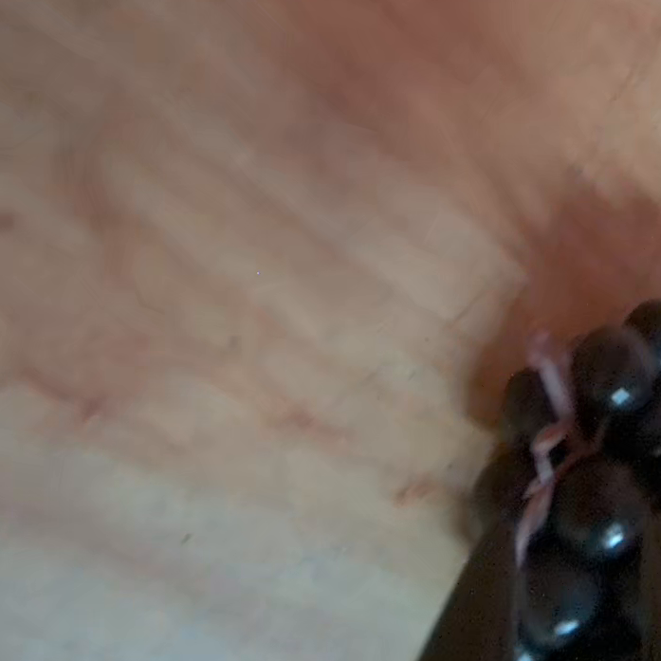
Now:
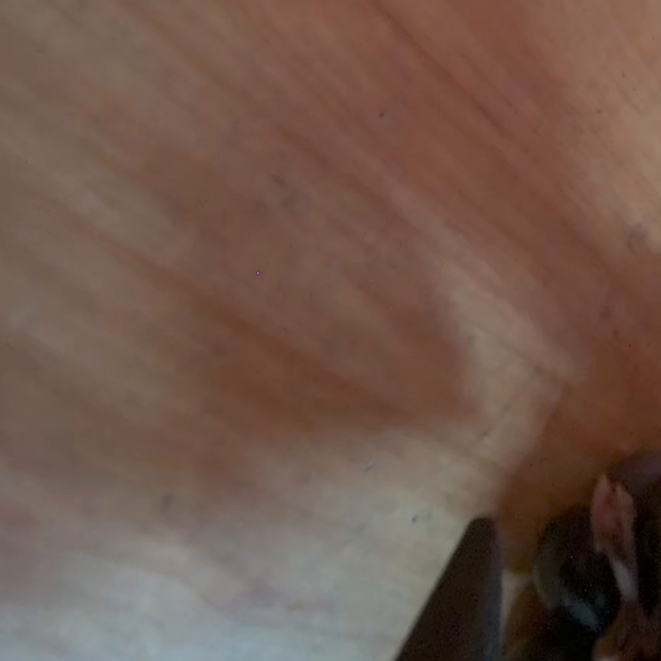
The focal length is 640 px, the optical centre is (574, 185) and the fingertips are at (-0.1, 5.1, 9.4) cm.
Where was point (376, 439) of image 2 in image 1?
[382, 310]
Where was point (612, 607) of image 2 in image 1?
[551, 417]
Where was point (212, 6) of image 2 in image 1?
out of view
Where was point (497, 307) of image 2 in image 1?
[467, 218]
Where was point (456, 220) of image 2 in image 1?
[434, 151]
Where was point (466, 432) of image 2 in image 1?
[448, 312]
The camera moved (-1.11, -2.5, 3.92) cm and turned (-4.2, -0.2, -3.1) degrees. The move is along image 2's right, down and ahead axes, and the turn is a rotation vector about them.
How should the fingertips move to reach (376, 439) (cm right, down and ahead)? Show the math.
Same point in image 1: (382, 310)
Lens distortion: small
With the camera's turn undone = (382, 310) rotated by (4.2, 0.2, 3.1) degrees = (381, 251)
Shift in y = 251 − 439 = -188 px
Pixels from centre = 251 − 185 = 66 px
Depth = (focal length × move down − pixels from centre × move ahead) ÷ shift = (640 × (-2.5) − 66 × 3.92) ÷ (-188) = (-1600 − 258.72) ÷ (-188) = -1858.72 ÷ (-188) = 9.9 cm
Right of the camera ≈ -3.1 cm
Down from the camera ≈ 3.7 cm
Offset = (right, down, depth) − fingertips = (-3.1, 3.7, 9.9) − (-0.1, 5.1, 9.4) = (-3.0, -1.4, 0.5) cm
If I closed now, would that point be between the fingertips? maybe
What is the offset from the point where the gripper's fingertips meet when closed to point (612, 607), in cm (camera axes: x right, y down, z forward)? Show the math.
Same point in image 1: (551, 417)
Lens distortion: small
With the camera's turn undone = (551, 417) rotated by (4.2, 0.2, 3.1) degrees = (543, 364)
Shift in y = 364 − 607 = -243 px
Pixels from centre = 364 − 185 = 179 px
Depth = (focal length × move down − pixels from centre × move ahead) ÷ shift = (640 × (-2.5) − 179 × 3.92) ÷ (-243) = (-1600 − 701.68) ÷ (-243) = -2301.68 ÷ (-243) = 9.5 cm
Right of the camera ≈ 0.5 cm
Down from the camera ≈ 5.9 cm
Offset = (right, down, depth) − fingertips = (0.5, 5.9, 9.5) − (-0.1, 5.1, 9.4) = (0.6, 0.8, 0.1) cm
If I closed now, would that point be between the fingertips? yes
